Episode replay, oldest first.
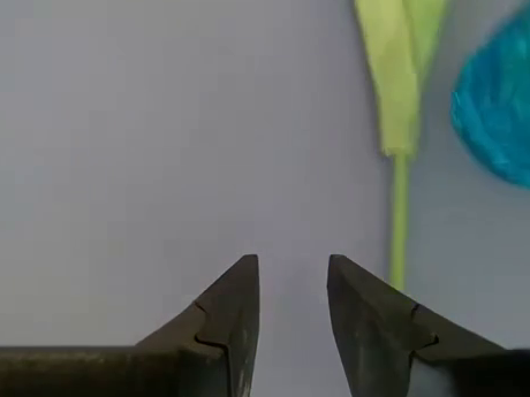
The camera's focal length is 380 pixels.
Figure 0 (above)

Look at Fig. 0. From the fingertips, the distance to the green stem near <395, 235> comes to 5.0 cm.
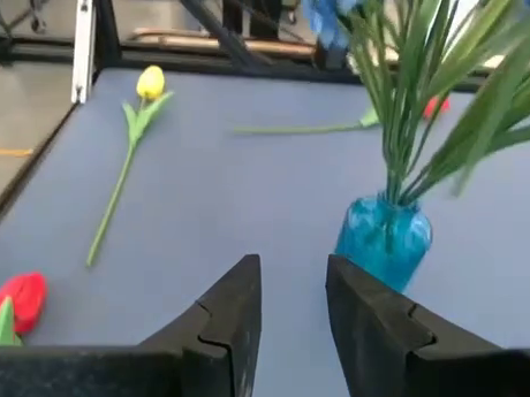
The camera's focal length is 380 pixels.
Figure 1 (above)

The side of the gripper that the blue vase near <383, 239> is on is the right.
